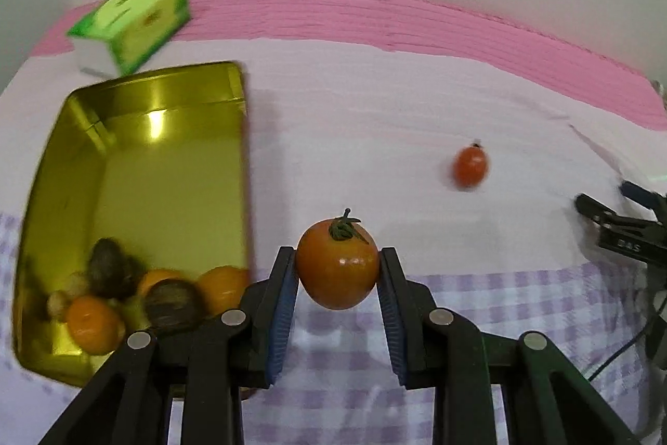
**How wide is the orange-red tomato where the fingers would close on it? Report lengths in inches. Reply in plain English.**
The true width of the orange-red tomato is 1 inch.

**Estimate the camera's range to the green tissue pack. Report lengths in inches. Reply in plain English.**
Measured from the camera, the green tissue pack is 10 inches away.

**How far is the gold tin from where the picture was taken? Report lengths in inches. Reply in plain English.**
Along the camera's viewing axis, the gold tin is 9 inches out.

